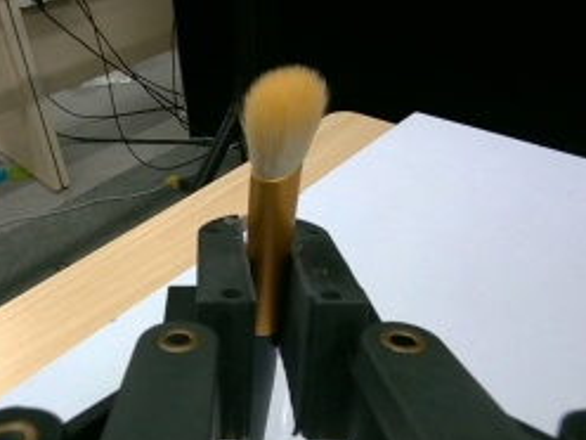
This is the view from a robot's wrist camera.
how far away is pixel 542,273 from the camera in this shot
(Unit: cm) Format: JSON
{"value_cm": 37.6}
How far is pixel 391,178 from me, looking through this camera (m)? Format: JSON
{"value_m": 0.471}
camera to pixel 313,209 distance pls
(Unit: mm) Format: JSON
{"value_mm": 433}
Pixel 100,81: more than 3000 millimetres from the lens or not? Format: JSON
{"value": false}
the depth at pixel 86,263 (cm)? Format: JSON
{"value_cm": 40.8}
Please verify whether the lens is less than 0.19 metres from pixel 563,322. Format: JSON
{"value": false}
